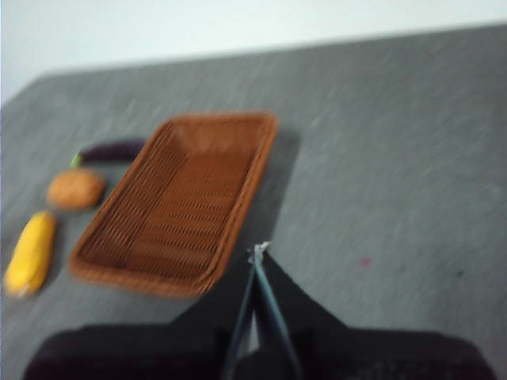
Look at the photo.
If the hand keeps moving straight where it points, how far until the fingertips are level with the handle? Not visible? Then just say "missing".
missing
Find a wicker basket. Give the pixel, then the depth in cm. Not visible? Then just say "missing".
x=178, y=201, 50.1 cm
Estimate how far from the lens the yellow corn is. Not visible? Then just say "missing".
46.4 cm
